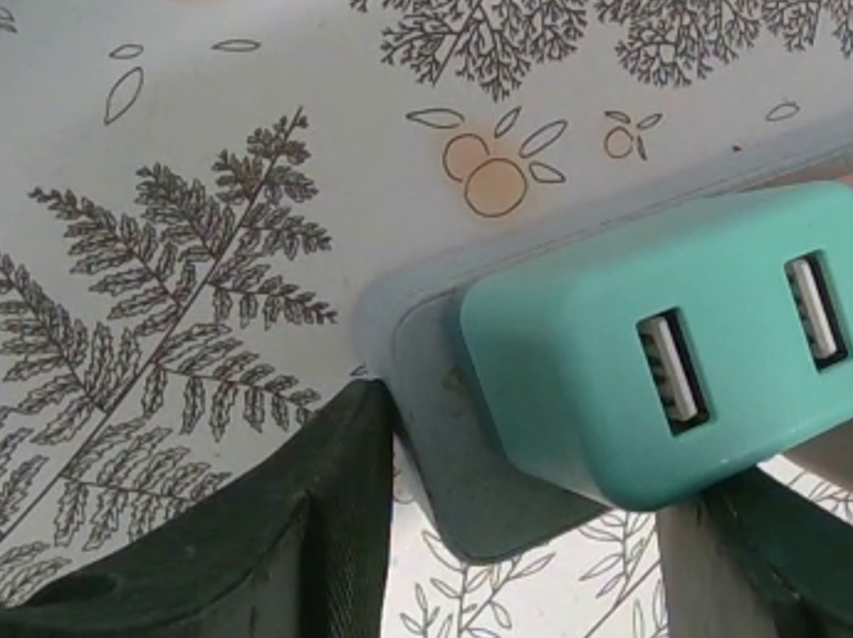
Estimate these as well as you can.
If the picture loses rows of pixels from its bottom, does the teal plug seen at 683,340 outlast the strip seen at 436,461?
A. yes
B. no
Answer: A
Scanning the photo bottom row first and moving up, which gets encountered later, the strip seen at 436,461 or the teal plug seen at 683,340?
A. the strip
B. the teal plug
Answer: B
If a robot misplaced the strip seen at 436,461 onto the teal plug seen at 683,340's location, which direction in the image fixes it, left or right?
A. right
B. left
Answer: B
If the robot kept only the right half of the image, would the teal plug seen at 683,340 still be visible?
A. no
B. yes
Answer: B
